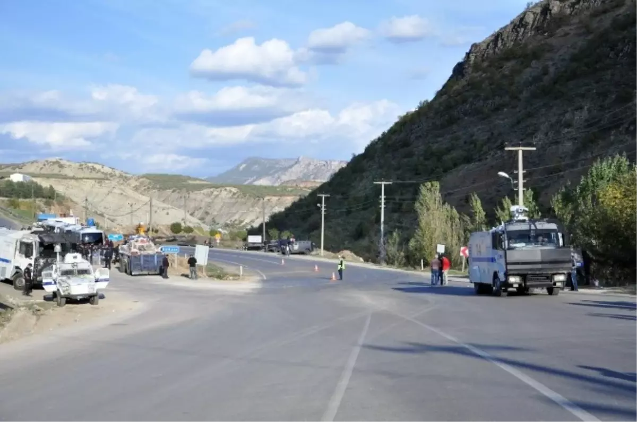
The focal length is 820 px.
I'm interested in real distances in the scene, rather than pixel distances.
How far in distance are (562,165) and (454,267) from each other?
14.4 metres

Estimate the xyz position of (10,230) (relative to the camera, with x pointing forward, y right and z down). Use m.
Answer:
(42.34, -15.96, 1.02)

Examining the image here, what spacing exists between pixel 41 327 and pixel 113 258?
136ft

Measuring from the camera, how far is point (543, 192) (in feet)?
230

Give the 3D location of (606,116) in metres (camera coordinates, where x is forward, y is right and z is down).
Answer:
(74.44, 26.27, -8.62)

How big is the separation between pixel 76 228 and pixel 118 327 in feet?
80.1

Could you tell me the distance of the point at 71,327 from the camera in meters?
23.0

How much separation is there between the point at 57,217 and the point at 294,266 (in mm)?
28161

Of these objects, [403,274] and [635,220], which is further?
[403,274]

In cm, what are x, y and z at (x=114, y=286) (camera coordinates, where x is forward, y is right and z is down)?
(4247, -1059, 395)

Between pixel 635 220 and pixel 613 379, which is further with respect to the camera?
pixel 635 220

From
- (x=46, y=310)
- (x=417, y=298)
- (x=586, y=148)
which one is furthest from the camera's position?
(x=586, y=148)

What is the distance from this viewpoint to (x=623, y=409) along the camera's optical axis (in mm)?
9273

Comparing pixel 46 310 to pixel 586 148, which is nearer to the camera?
pixel 46 310

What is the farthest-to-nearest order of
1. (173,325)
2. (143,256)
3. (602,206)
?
(143,256)
(602,206)
(173,325)

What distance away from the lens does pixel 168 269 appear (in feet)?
188

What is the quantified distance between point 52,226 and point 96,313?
50.4 ft

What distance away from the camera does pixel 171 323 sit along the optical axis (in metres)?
23.8

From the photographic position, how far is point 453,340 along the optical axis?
17156 mm

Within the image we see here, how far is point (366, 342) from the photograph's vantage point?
17375 mm

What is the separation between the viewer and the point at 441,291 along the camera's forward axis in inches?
1476

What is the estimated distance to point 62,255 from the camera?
37.7 metres

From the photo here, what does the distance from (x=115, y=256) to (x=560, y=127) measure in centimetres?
4422
